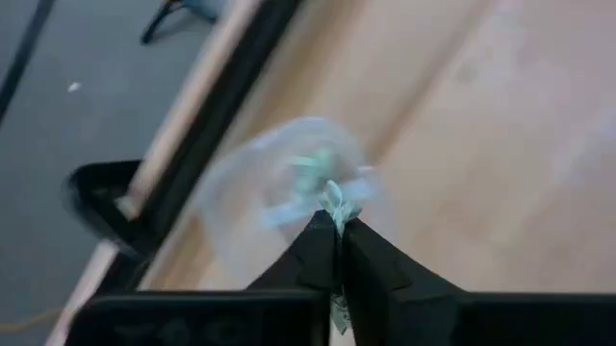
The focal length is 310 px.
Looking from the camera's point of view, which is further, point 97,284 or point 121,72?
point 121,72

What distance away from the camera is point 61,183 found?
128.7 cm

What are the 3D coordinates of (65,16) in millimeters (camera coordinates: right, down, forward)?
(-959, -625, 1209)

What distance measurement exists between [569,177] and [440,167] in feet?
0.22

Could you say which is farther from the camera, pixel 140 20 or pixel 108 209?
pixel 140 20

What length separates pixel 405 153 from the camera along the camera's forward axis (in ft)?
0.62

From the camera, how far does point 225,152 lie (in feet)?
0.70

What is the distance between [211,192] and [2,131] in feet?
5.57

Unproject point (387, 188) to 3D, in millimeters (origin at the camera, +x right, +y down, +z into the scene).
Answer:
(48, 8, 193)

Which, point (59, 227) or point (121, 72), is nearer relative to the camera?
point (121, 72)

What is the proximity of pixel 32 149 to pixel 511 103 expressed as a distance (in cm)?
171.6

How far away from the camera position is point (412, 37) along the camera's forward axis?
0.598 ft

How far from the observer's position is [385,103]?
18.9 cm

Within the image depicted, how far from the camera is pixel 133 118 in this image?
1.19 m

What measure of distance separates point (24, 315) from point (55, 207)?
1.771 feet

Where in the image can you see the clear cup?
(288, 192)

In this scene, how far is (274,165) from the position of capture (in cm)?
20.5

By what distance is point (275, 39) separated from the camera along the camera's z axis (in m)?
0.20
